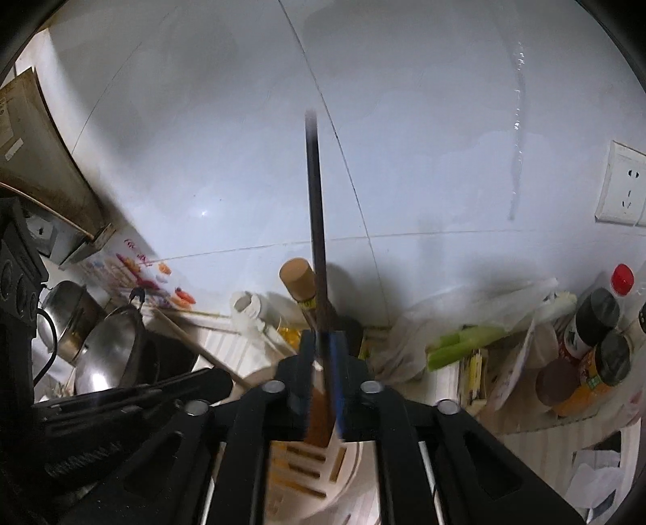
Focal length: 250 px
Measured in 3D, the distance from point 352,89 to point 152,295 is 27.1 inches.
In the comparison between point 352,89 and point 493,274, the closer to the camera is point 352,89.
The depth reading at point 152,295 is 22.7 inches.
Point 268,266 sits 13.0 inches from the camera.
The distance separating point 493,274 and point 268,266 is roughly 11.1 inches.
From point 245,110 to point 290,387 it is 8.1 inches.
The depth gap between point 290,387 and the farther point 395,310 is 10.0 inches.
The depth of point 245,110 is 6.7 inches.
